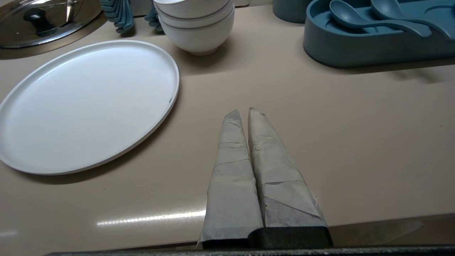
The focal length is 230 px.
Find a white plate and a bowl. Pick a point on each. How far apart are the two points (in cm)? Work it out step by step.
White plate: pixel (87, 106), depth ≈ 32.0 cm
Bowl: pixel (199, 40), depth ≈ 32.4 cm
Offset across the image ≈ 18.3 cm
Depth offset = 32.4 − 32.0 = 0.4 cm
Straight-line distance = √(offset across the image² + depth offset²) = √(18.3² + 0.4²) = 18.3 cm
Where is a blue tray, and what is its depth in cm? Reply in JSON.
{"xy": [343, 47], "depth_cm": 30.4}
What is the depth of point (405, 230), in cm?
20.8
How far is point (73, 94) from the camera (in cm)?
33.6
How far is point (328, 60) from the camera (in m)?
0.329
